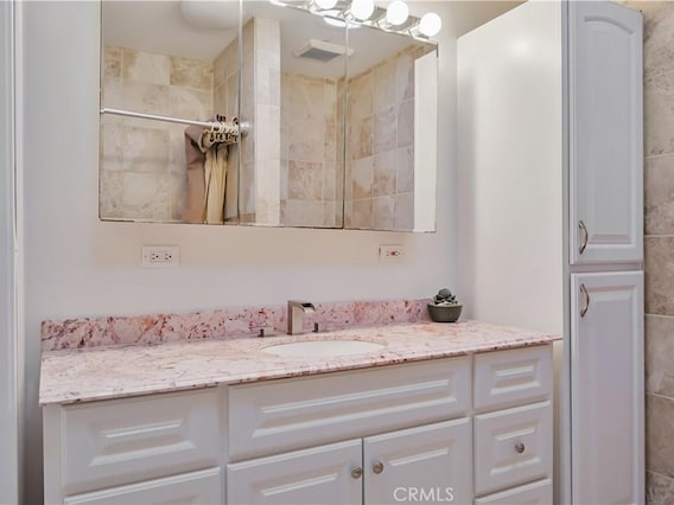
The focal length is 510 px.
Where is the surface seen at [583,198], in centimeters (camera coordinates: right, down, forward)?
(90, -20, 188)

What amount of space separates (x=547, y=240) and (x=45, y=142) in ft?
5.70

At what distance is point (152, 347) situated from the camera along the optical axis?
1558mm

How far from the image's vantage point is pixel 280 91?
5.97ft

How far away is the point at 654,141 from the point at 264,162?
157 cm

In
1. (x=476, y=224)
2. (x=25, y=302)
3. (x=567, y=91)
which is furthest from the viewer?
(x=476, y=224)

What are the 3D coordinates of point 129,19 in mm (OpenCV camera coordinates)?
(-663, -747, 1608)

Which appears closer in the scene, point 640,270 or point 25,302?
point 25,302

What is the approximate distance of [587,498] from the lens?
1.89 m

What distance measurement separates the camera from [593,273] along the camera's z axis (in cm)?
193

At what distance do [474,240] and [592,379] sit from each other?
703mm

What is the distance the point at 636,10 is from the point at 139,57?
1974 mm

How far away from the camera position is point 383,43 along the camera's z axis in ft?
6.65

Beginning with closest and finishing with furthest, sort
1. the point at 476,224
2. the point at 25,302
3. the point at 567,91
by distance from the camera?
the point at 25,302 < the point at 567,91 < the point at 476,224

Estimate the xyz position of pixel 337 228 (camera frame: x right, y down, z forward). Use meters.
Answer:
(0.00, -0.09, 1.94)

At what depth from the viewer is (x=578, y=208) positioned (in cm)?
186

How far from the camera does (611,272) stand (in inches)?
78.7

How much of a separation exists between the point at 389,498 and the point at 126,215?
3.79 ft

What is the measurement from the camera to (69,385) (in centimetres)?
112

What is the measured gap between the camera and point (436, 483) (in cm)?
151

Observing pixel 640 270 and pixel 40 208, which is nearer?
pixel 40 208

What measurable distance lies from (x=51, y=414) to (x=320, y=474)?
67 centimetres

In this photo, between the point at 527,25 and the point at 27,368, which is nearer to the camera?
the point at 27,368
